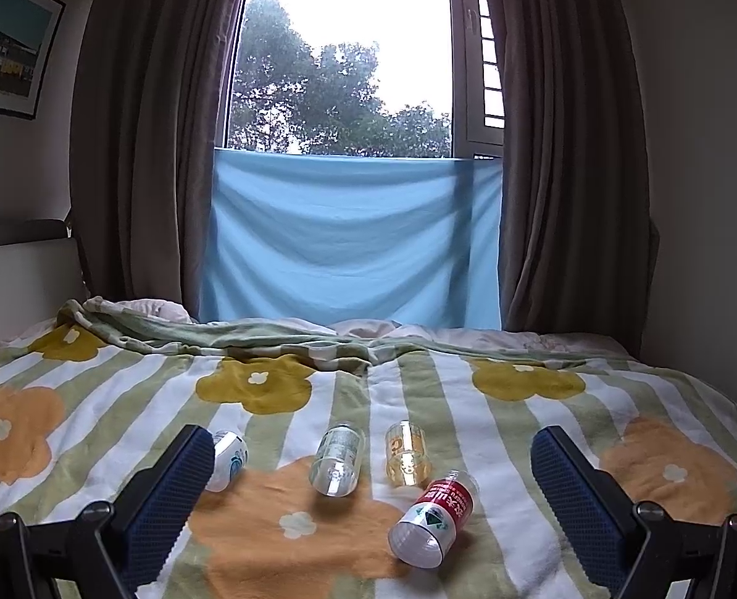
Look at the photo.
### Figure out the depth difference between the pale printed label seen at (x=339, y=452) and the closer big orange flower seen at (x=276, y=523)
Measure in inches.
2.7 in

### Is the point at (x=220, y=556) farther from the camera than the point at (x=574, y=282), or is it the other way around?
The point at (x=574, y=282)

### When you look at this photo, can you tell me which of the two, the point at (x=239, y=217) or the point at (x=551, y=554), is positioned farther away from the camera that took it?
The point at (x=239, y=217)

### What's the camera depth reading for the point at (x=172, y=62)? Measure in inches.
38.2 in

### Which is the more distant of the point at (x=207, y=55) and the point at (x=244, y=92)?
The point at (x=244, y=92)

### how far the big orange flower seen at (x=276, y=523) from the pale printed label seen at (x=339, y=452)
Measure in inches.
4.8 in

